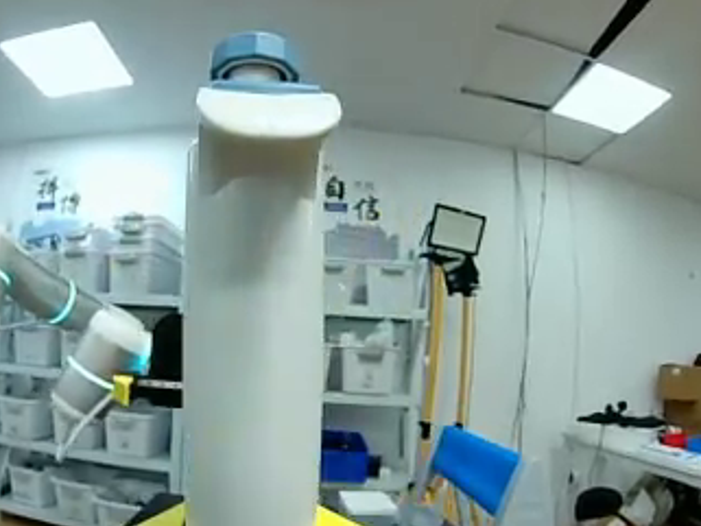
In the real scene, the spot at pixel (16, 439) and the spot at pixel (472, 439) are separated by 8 feet, point to point.
The distance between the camera and the spot at pixel (621, 365) comes out to 10 feet.
Between the spot at pixel (378, 481) and the spot at pixel (426, 118), the more distant from the lens is the spot at pixel (426, 118).
From where the picture was taken, the spot at pixel (7, 123) is about 8 feet away.
The spot at pixel (378, 481) and the spot at pixel (7, 123) sit about 11 feet from each other.
The distance between the lens and the spot at pixel (90, 201) is 9 feet.
